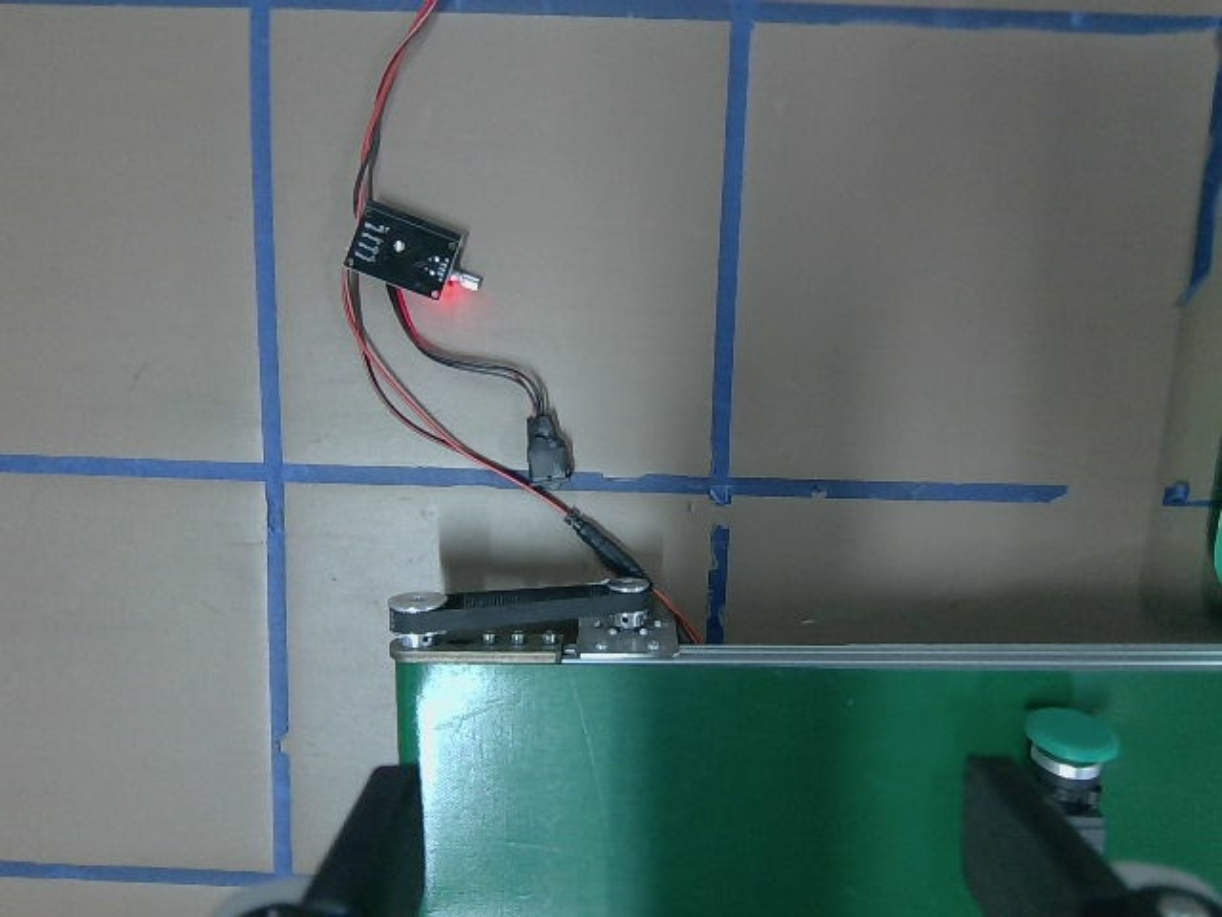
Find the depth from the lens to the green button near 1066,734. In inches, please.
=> About 16.4 in from the camera.
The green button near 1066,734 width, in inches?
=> 1.0 in, roughly.
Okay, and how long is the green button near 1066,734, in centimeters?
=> Roughly 4.1 cm.
